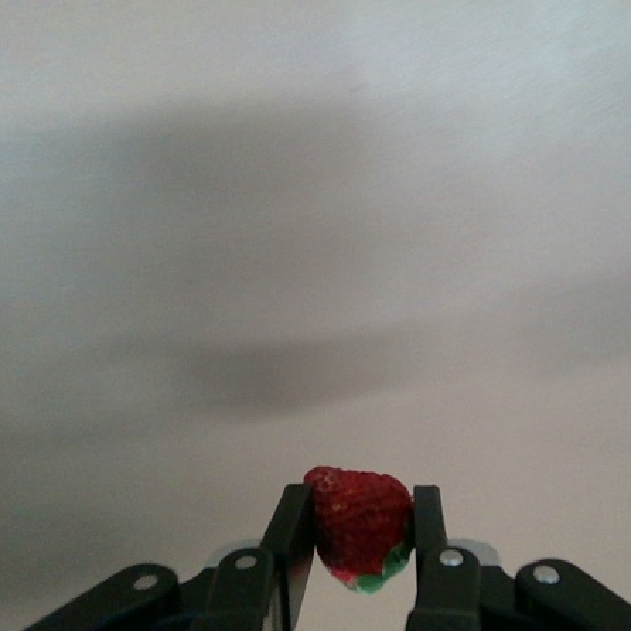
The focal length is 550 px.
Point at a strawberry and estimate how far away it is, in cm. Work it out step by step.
Location: (364, 508)
Endpoints: (358, 471), (358, 590)
Apparent size = 590 - 471 = 119 px
True size ≈ 3.2 cm
Distance from the camera = focal length * true size / apparent size = 550 * 3.2 / 119 = 14.8 cm
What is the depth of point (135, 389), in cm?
27.6
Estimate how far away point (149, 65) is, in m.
0.222
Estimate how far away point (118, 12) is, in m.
0.215
